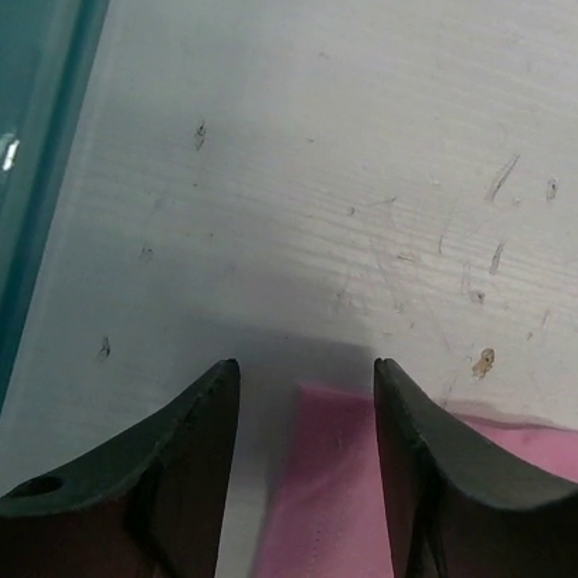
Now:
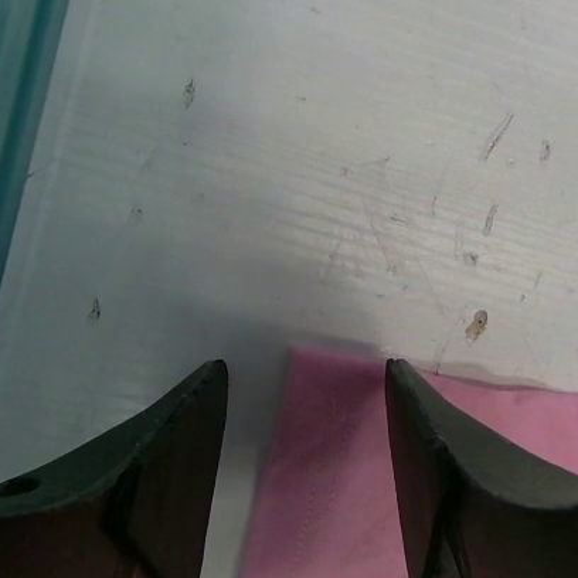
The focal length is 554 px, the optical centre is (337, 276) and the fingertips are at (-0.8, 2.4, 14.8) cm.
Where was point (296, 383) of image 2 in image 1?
[303, 422]
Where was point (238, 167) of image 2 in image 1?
[247, 207]
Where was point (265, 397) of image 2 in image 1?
[272, 436]
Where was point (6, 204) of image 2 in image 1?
[32, 248]
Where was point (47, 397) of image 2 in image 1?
[59, 432]
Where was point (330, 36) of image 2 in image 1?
[338, 79]
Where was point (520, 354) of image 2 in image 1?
[528, 392]
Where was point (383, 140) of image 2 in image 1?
[390, 181]
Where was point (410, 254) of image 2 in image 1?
[417, 292]
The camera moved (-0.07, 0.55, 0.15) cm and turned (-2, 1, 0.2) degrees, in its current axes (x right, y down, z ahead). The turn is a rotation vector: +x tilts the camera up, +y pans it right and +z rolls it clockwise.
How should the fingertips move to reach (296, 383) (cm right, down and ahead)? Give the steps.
Same point in image 1: (303, 422)
Lens distortion: small
With the camera's turn undone = (303, 422) rotated by (2, -1, -0.2) degrees = (294, 402)
Parallax in y = 402 − 383 = 19 px
Pixels from centre = 402 − 276 = 126 px
Depth = (focal length × move down − pixels from centre × move ahead) / parallax = (554 × 0.55 − 126 × 0.15) / 19 = (304.7 − 18.9) / 19 = 285.8 / 19 = 15.0 cm
Right of the camera = (x − centre x) × depth / focal length = (296 − 337) × 15.0 / 554 = -1.1 cm
Down from the camera = (y − centre y) × depth / focal length = (383 − 276) × 15.0 / 554 = 2.9 cm
Offset = (right, down, depth) − fingertips = (-1.1, 2.9, 15.0) − (-0.8, 2.4, 14.8) = (-0.3, 0.5, 0.2) cm
Between the fingers? yes
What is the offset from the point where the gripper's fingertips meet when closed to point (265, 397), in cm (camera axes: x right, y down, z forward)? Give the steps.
Same point in image 1: (272, 436)
Lens distortion: small
With the camera's turn undone = (272, 436) rotated by (2, -1, -0.2) degrees = (263, 416)
Parallax in y = 416 − 397 = 19 px
Pixels from centre = 416 − 276 = 140 px
Depth = (focal length × move down − pixels from centre × move ahead) / parallax = (554 × 0.55 − 140 × 0.15) / 19 = (304.7 − 21) / 19 = 283.7 / 19 = 14.9 cm
Right of the camera = (x − centre x) × depth / focal length = (265 − 337) × 14.9 / 554 = -1.9 cm
Down from the camera = (y − centre y) × depth / focal length = (397 − 276) × 14.9 / 554 = 3.3 cm
Offset = (right, down, depth) − fingertips = (-1.9, 3.3, 14.9) − (-0.8, 2.4, 14.8) = (-1.1, 0.9, 0.1) cm
Between the fingers? yes
